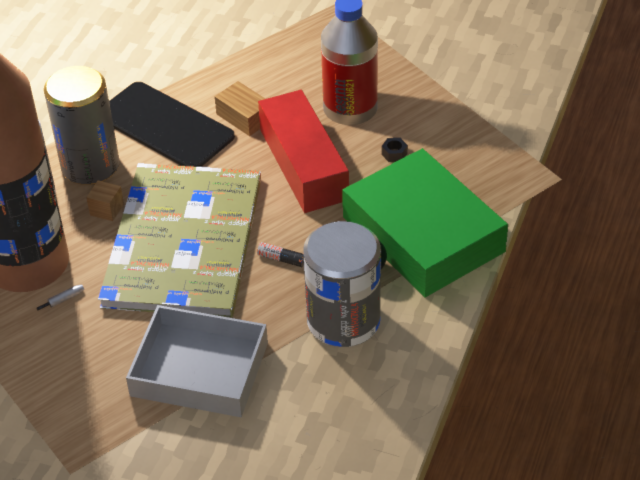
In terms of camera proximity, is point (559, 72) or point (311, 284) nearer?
point (311, 284)

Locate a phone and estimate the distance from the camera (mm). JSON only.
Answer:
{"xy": [168, 125], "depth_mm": 1631}

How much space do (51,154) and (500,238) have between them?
1.711 ft

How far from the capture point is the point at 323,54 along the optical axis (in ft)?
5.198

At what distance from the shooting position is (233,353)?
1.404 metres

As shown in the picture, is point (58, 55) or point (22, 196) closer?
point (22, 196)

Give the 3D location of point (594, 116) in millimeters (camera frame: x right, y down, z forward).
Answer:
(497, -223, 2574)

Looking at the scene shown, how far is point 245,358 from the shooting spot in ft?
4.592

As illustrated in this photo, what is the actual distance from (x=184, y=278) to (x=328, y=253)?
187mm

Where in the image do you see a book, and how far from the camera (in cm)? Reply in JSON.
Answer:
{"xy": [182, 240], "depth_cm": 149.7}

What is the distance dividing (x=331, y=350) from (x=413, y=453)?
0.477ft

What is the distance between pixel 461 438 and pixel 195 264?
2.485 feet

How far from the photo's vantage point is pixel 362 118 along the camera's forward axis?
1.632 m

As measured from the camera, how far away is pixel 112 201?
5.004 feet

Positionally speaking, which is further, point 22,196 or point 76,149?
point 76,149

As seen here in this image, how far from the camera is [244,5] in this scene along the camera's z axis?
1796mm

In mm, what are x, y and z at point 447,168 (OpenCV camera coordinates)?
(142, -79, 1581)

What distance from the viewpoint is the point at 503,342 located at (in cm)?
221.9

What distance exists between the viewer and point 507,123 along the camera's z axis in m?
1.630
